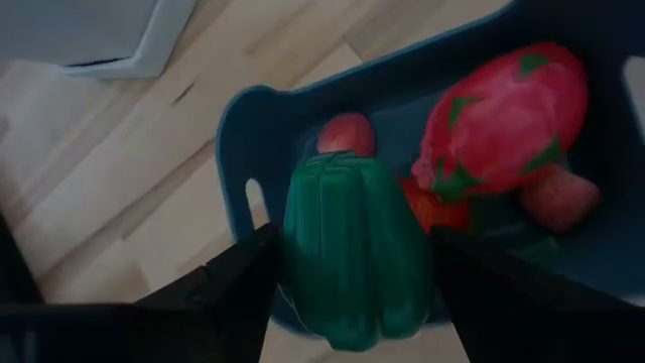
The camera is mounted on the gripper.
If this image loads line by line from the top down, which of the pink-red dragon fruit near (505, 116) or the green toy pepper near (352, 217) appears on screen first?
The pink-red dragon fruit

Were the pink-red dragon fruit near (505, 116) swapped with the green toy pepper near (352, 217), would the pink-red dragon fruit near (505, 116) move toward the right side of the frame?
No

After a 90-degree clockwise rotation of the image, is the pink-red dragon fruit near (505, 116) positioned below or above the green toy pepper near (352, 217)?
Below

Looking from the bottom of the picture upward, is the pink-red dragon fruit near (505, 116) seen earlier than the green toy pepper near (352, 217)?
No

